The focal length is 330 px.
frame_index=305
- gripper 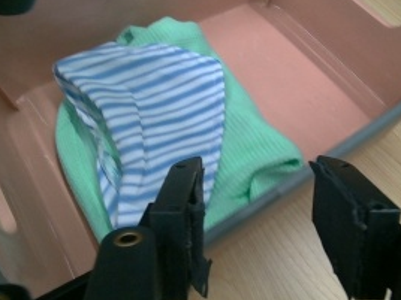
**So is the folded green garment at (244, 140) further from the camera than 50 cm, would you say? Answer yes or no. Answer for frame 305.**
no

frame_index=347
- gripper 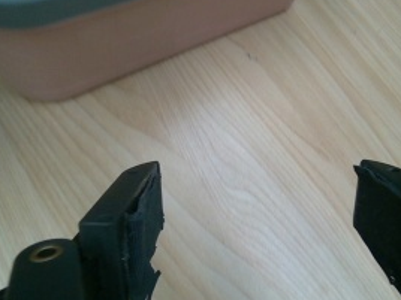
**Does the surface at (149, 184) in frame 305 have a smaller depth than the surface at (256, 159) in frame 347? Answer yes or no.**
yes

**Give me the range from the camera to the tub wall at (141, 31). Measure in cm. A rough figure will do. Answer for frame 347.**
20

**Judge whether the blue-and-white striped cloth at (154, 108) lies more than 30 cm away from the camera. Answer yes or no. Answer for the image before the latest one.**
no

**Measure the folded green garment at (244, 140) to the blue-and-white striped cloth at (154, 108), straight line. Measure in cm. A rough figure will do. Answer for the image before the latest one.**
6

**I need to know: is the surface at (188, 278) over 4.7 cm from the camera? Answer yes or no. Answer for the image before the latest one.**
yes

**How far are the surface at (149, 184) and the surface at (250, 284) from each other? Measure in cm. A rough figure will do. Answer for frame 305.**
8

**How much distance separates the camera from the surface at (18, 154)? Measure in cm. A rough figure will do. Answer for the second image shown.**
20

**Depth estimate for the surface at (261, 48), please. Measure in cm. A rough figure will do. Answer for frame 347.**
27

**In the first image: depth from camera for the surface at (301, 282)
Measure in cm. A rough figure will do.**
19

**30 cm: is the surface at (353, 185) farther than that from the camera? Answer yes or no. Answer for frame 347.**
no

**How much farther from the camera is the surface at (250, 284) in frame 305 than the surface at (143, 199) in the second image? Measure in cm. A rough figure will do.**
11

